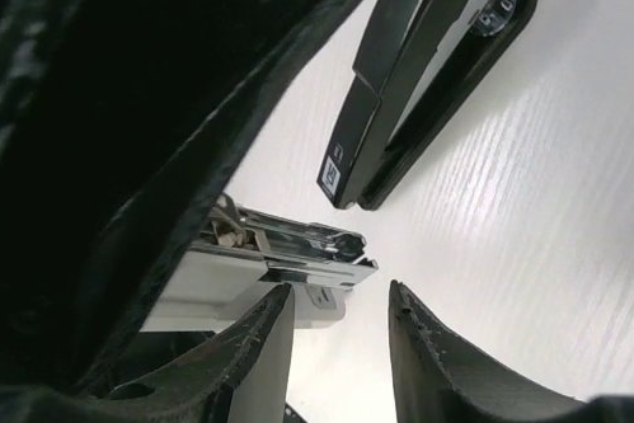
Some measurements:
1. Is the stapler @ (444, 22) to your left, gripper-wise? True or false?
False
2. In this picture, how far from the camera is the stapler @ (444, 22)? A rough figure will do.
21 cm
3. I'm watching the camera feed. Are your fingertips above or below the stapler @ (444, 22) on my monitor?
Below
